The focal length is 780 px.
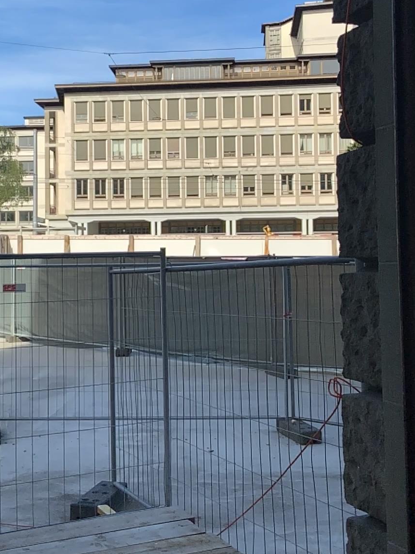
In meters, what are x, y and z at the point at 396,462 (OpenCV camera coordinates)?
(0.59, 0.58, 2.53)

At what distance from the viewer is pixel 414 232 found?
2.45 m

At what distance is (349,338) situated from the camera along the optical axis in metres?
3.31

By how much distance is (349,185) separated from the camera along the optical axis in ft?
10.6

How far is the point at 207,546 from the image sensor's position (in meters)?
4.64

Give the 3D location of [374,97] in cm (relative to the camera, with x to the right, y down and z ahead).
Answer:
(61, -65, 281)

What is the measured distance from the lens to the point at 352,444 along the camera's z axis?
10.8 feet

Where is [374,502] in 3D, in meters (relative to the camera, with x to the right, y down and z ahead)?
(0.65, 0.88, 3.16)

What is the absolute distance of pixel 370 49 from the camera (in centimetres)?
286

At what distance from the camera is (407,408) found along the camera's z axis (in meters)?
2.47

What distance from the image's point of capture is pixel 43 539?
4923 mm

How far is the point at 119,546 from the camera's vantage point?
185 inches
